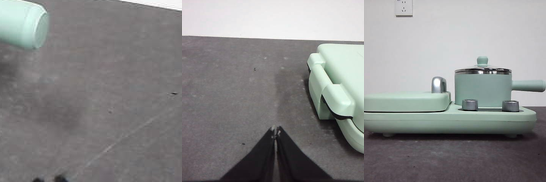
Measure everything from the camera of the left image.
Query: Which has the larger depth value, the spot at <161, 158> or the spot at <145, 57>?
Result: spot at <145, 57>
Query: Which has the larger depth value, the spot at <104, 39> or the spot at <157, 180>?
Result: spot at <104, 39>
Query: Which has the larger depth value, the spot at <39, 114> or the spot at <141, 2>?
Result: spot at <141, 2>
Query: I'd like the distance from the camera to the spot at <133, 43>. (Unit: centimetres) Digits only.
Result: 56.8
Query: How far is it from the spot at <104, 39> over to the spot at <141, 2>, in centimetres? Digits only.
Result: 19.3
